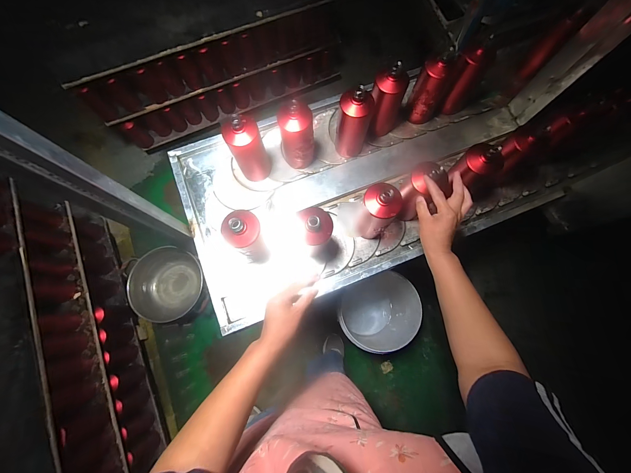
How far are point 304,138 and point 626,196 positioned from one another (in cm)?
85.7

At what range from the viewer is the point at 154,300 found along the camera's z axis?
123.8 centimetres

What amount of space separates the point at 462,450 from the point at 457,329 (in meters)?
0.19

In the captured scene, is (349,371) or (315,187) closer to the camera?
(315,187)

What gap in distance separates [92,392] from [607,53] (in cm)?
165.2

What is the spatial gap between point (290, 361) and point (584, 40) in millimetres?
1385

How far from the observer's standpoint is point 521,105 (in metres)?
0.76

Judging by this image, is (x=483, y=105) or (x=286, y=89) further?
(x=286, y=89)

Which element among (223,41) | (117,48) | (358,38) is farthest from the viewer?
(358,38)

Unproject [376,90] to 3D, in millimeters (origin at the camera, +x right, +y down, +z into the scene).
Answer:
(148, -358, 657)

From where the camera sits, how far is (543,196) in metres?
0.75

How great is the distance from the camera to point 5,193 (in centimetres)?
85.6

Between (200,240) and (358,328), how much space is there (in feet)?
2.94

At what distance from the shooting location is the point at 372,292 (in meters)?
1.31

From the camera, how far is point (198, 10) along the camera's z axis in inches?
45.12

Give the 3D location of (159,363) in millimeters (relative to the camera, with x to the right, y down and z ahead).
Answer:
(-739, 602, 1274)

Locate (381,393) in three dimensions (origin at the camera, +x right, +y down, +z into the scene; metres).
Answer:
(0.301, 0.722, 1.234)

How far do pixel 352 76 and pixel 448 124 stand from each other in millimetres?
1029

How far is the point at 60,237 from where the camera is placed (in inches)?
40.66

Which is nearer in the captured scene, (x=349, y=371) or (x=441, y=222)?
(x=441, y=222)

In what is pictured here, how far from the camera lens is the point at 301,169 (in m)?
0.77

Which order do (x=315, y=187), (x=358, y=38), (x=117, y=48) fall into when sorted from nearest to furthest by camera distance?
(x=315, y=187) → (x=117, y=48) → (x=358, y=38)

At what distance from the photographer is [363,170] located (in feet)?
2.47
